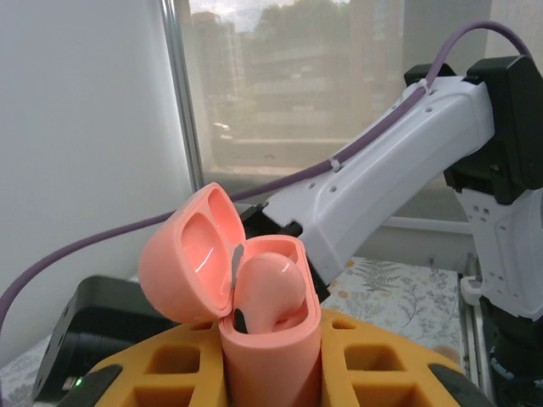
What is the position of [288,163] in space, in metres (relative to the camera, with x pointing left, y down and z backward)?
(-0.056, -0.113, -0.930)

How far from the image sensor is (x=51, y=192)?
663mm

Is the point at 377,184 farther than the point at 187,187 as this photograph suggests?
No

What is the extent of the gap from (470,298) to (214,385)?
68.7cm

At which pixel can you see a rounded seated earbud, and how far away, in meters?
(273, 284), 0.066 meters

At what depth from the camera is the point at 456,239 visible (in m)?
0.807

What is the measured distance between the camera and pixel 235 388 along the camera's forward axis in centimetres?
6.7

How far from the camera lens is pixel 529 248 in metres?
0.337

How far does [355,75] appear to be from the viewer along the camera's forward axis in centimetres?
77.1

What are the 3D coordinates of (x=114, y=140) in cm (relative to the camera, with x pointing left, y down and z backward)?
(36.3, -15.0, -78.4)

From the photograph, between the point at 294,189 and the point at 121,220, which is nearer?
the point at 294,189

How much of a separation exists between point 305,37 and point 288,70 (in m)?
0.085

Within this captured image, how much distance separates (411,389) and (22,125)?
74.9 centimetres

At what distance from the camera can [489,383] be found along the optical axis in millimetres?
468

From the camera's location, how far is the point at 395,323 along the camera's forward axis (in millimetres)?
588

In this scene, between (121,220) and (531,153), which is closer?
(531,153)

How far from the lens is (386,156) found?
227mm

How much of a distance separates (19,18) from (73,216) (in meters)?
0.378
